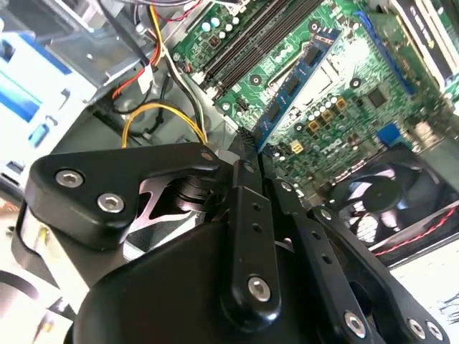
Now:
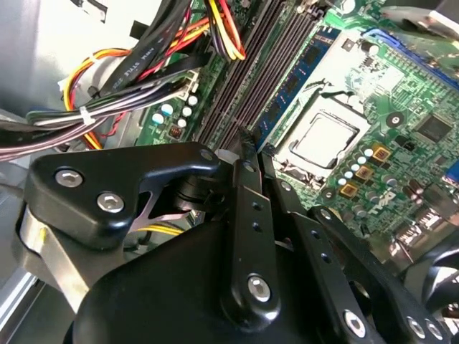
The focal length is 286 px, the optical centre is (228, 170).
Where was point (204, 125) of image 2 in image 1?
[235, 43]
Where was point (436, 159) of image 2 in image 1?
[372, 121]
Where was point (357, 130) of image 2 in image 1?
[330, 82]
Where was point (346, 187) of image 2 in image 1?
[312, 123]
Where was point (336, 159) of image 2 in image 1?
[311, 99]
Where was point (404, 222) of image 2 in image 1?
[342, 166]
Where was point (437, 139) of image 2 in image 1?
[376, 105]
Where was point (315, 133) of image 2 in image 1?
hidden
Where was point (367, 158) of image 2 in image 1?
[332, 103]
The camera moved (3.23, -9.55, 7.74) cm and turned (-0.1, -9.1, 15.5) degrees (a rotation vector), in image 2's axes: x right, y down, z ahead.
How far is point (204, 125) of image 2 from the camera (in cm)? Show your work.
In image 1: (235, 43)
Lens distortion: small
Corrected for the turn = (235, 43) rotated by (0.1, 9.1, -15.5) degrees = (246, 38)
Parallax in y = 38 - 125 = -87 px
Pixels from centre = 38 - 170 = -132 px
Depth = (focal length × move down - pixels from centre × move ahead) / parallax = (286 × (-9.55) - (-132) × 7.74) / (-87) = (-2731.3 - (-1021.68)) / (-87) = -1709.62 / (-87) = 19.7 cm
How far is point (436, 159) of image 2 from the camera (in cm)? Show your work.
In image 1: (372, 121)
Lens distortion: small
Corrected for the turn = (372, 121) rotated by (0.1, 9.1, -15.5) degrees = (413, 69)
Parallax in y = 69 - 159 = -90 px
Pixels from centre = 69 - 170 = -101 px
Depth = (focal length × move down - pixels from centre × move ahead) / parallax = (286 × (-9.55) - (-101) × 7.74) / (-90) = (-2731.3 - (-781.74)) / (-90) = -1949.56 / (-90) = 21.7 cm
